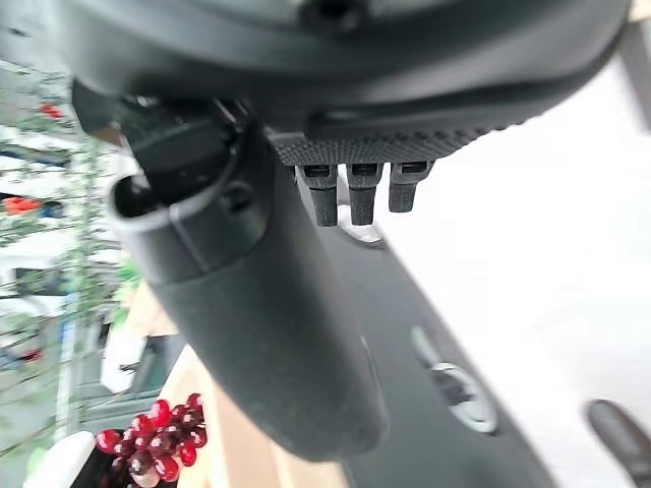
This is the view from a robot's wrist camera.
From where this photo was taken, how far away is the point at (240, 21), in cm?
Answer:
Around 4.0 centimetres
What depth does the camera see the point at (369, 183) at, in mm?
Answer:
Around 147 millimetres
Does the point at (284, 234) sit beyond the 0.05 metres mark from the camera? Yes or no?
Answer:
Yes
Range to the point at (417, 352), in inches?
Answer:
Around 23.6 inches
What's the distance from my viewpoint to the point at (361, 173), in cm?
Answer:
Around 13.8 centimetres
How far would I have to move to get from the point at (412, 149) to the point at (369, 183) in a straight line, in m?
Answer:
Around 0.067 metres
